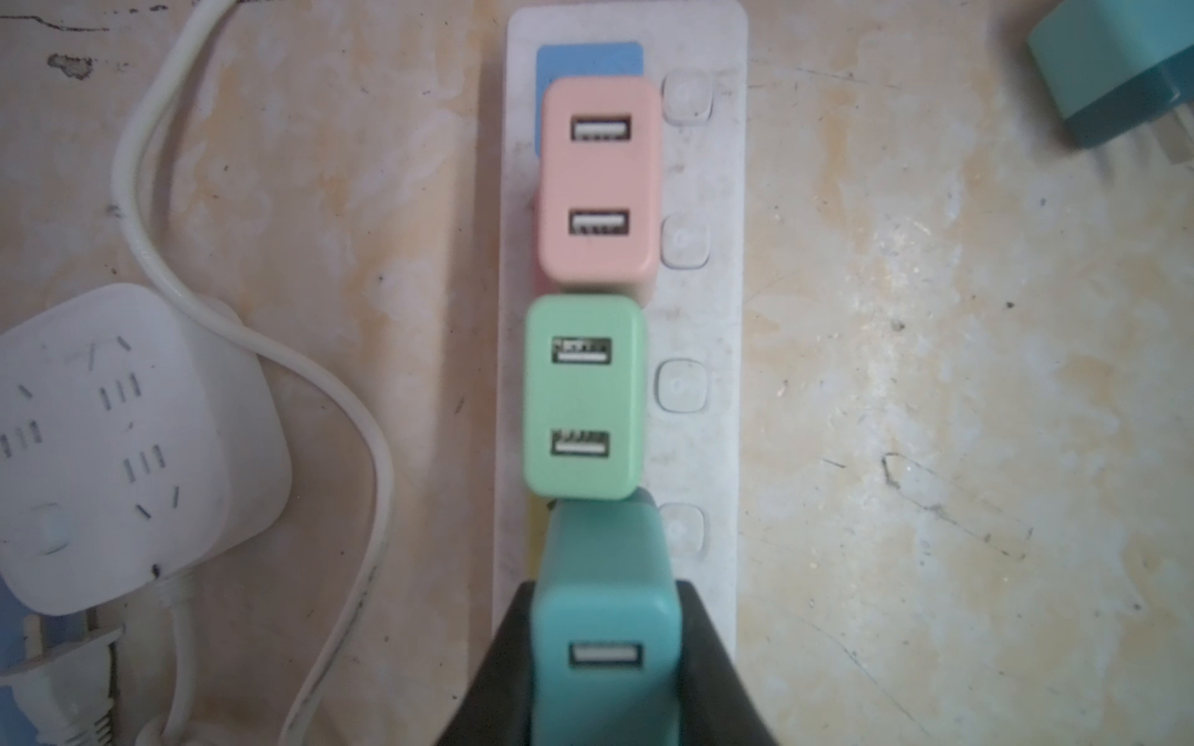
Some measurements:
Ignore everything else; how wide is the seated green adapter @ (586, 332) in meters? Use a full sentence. The physical width of the seated green adapter @ (586, 332) comes out to 0.025 m.
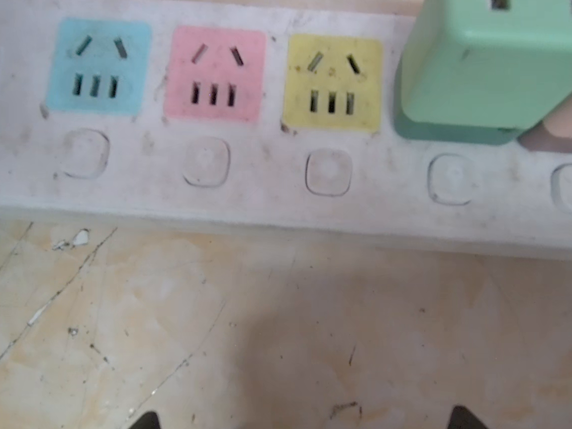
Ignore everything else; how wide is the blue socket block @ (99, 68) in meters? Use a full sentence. The physical width of the blue socket block @ (99, 68) comes out to 0.034 m.
